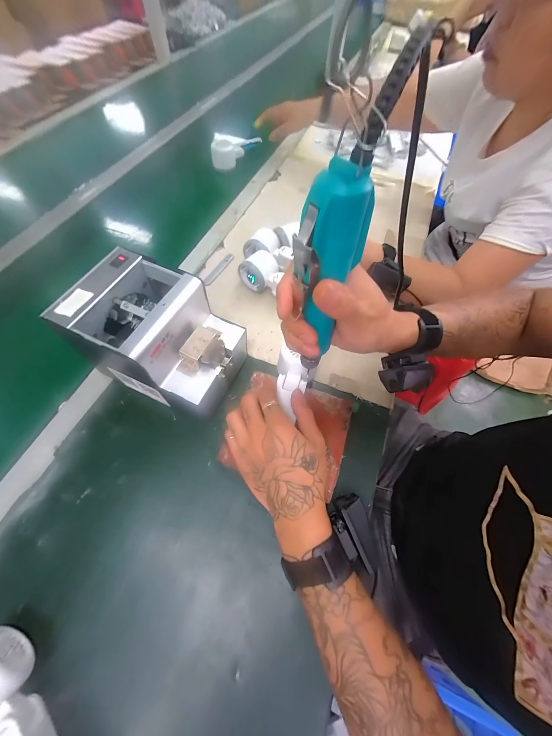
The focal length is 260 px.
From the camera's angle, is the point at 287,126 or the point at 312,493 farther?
the point at 287,126

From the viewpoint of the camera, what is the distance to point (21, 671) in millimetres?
228

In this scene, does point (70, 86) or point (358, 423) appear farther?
point (70, 86)

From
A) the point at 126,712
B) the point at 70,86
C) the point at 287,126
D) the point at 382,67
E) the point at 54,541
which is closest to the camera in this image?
the point at 126,712

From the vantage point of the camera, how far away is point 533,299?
314mm

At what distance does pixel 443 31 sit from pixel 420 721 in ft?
5.174

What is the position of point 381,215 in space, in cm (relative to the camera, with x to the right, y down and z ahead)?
(24.1, -35.2, 60.5)

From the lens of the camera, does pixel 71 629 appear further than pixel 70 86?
No

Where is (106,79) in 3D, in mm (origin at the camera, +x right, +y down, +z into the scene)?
(-615, -1044, 936)

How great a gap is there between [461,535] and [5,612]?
54.9cm

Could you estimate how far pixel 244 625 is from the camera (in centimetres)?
27.5

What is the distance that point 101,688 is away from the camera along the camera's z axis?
0.248 metres

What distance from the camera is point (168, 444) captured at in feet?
1.168

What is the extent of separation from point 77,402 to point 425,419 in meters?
1.253

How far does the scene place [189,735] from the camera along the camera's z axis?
0.240 metres

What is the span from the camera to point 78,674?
25.3 centimetres

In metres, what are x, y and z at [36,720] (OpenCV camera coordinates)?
(-0.204, 0.300, 0.225)

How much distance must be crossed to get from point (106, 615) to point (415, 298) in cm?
58.0

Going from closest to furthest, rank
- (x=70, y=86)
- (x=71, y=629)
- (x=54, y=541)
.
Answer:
(x=71, y=629) → (x=54, y=541) → (x=70, y=86)

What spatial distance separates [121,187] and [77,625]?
141.0cm

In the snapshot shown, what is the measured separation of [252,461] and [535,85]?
601 mm

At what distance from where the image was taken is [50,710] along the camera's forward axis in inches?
9.40

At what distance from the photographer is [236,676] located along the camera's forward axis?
0.259m
